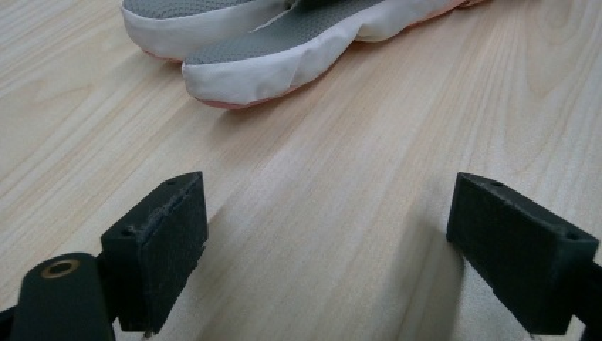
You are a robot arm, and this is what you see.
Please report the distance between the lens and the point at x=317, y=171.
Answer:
Estimated at 0.115 m.
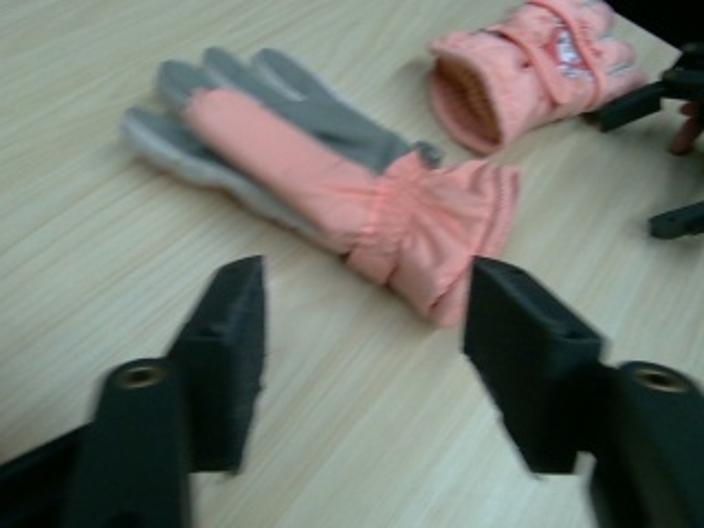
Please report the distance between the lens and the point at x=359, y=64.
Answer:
Estimated at 0.344 m.
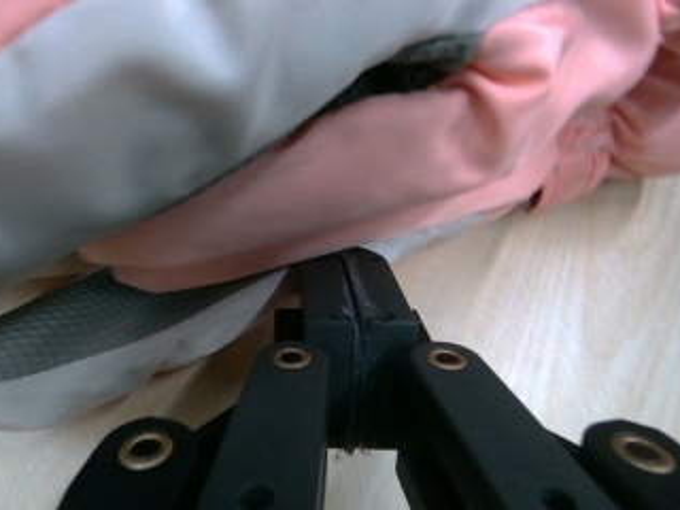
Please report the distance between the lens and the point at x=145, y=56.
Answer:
Estimated at 0.047 m.
